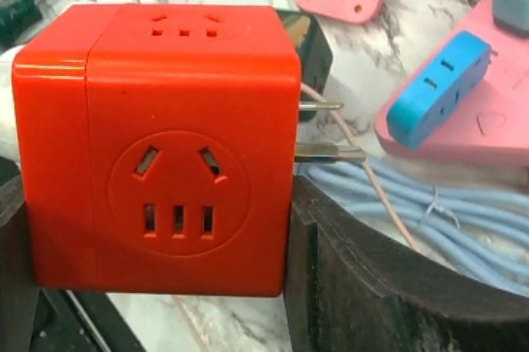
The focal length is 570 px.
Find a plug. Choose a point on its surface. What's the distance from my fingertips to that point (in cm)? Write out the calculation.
Where the fingertips would meet: at (161, 188), depth ~ 14.9 cm
Plug: at (457, 68), depth ~ 28.7 cm
Forward = object depth - fingertip depth = 28.7 - 14.9 = 13.8 cm
Right of the fingertips ~ 14.6 cm
Down from the fingertips ~ -4.3 cm
Straight-line distance = sqrt(forward**2 + right**2 + down**2) = sqrt(13.8**2 + 14.6**2 + (-4.3)**2) = 20.5 cm
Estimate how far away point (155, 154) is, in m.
0.118
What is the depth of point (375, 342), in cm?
7.3
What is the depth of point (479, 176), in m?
0.366
